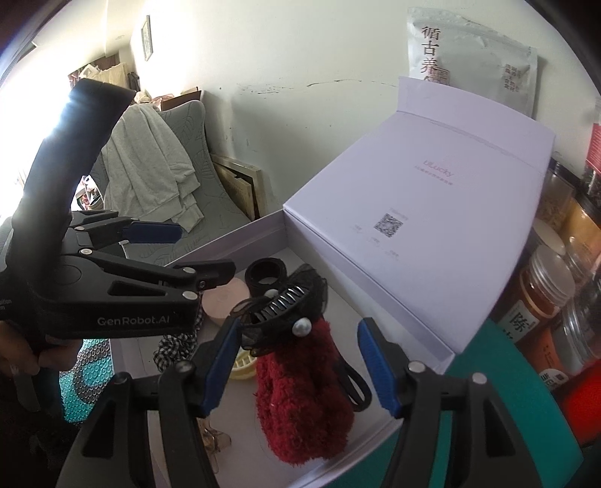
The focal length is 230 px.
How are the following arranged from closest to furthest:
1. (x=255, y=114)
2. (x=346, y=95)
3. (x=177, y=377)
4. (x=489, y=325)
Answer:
1. (x=177, y=377)
2. (x=489, y=325)
3. (x=346, y=95)
4. (x=255, y=114)

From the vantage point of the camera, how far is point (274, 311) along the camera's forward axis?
11.8 cm

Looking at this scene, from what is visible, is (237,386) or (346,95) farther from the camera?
(346,95)

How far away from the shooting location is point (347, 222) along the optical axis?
0.212 meters

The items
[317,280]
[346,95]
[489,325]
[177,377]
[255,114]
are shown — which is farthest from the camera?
[255,114]

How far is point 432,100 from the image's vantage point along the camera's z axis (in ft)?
0.691

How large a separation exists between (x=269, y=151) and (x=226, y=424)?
668mm

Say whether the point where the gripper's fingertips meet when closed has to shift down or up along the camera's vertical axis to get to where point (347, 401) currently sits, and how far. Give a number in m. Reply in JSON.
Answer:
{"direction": "down", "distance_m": 0.054}

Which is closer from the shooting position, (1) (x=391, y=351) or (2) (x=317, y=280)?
(1) (x=391, y=351)

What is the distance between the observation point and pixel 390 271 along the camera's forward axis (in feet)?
0.569

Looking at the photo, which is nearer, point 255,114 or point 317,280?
point 317,280

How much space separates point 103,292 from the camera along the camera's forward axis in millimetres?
67

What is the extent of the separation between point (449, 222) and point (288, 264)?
0.597ft

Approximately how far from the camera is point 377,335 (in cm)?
9.8

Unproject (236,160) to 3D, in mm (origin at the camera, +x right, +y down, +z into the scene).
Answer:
(-242, -382, 816)

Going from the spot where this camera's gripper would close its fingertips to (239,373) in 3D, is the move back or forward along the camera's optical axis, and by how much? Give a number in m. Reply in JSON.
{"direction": "forward", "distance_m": 0.040}

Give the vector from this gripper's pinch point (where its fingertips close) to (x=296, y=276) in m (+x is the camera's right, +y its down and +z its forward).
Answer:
(-0.002, -0.026, 0.007)

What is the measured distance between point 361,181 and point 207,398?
0.755ft

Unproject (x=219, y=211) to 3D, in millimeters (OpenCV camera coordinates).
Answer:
(-280, -167, 772)

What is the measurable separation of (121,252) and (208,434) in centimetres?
78.0

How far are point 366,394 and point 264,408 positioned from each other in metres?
0.071

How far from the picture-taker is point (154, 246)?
66.7cm

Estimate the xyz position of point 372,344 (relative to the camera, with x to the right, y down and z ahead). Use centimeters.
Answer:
(3.3, 3.8, 9.4)

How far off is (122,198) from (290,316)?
2.416 ft

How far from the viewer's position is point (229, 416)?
0.515ft

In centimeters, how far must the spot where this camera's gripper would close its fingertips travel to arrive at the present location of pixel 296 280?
2.4

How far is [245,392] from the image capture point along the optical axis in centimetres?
17.2
